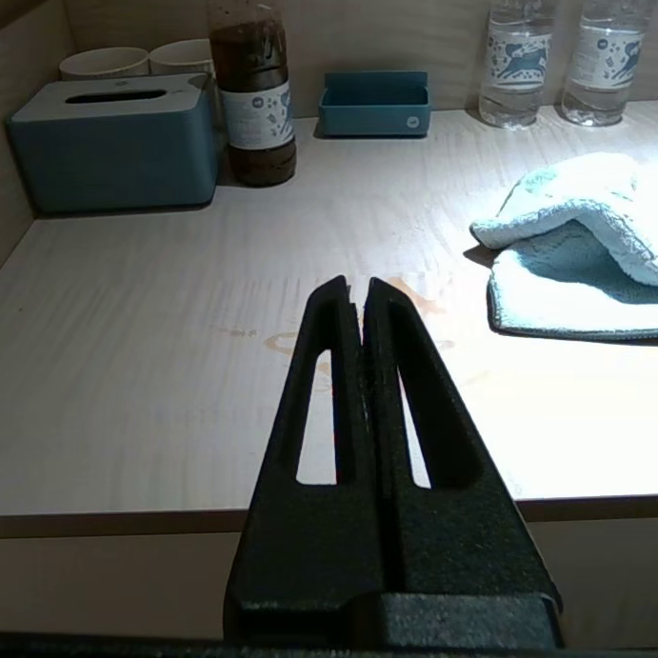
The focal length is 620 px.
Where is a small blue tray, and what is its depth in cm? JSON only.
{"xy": [373, 104], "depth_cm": 67.5}
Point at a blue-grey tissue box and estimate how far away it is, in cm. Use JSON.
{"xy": [115, 145], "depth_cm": 51.8}
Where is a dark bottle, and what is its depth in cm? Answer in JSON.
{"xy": [257, 87], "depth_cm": 52.5}
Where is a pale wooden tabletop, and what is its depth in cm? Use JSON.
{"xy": [148, 371], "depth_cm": 39.9}
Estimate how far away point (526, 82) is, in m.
0.64
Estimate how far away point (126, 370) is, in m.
0.40
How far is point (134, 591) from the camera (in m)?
0.36
